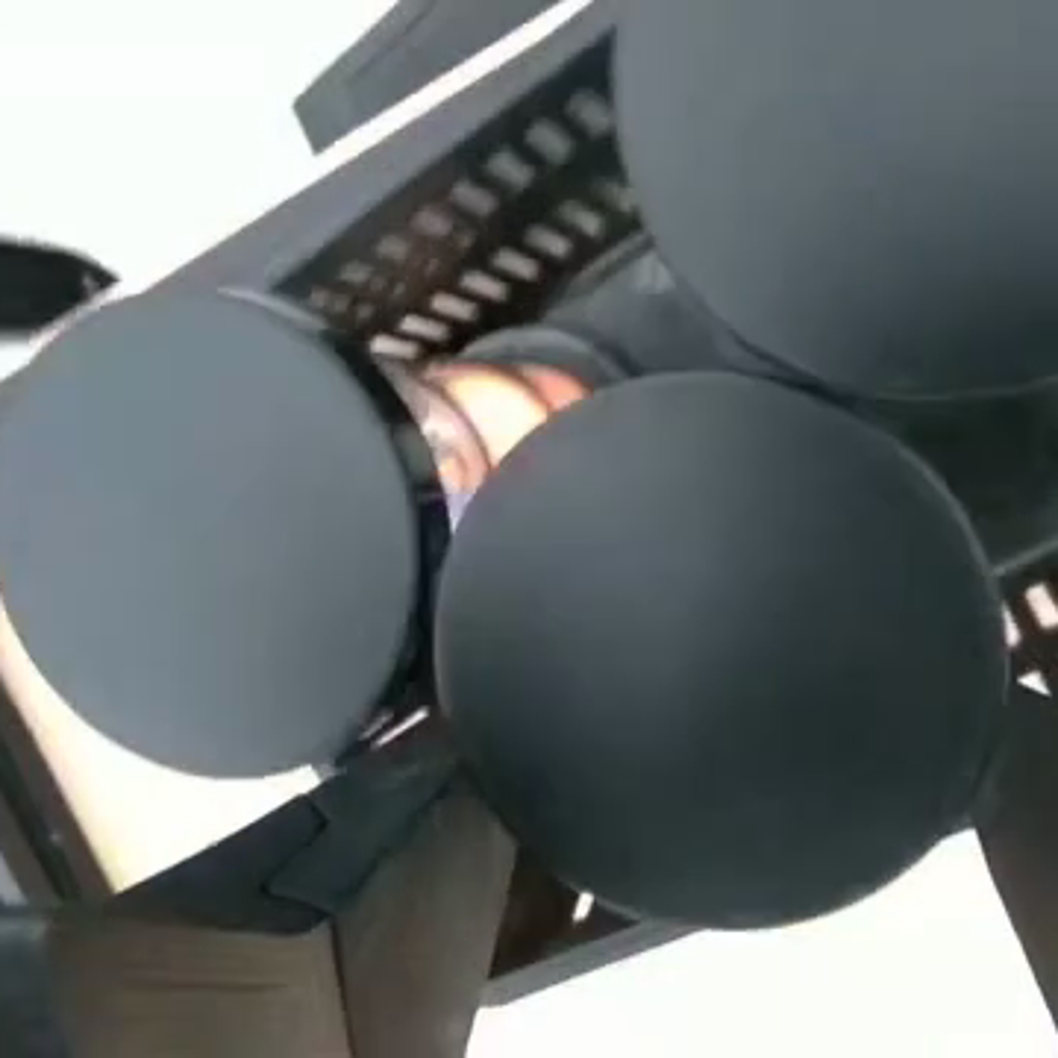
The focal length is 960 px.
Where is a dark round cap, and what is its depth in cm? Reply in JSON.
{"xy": [721, 650], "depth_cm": 7.8}
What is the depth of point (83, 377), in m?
0.08
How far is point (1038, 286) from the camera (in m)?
0.06
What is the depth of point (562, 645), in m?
0.08
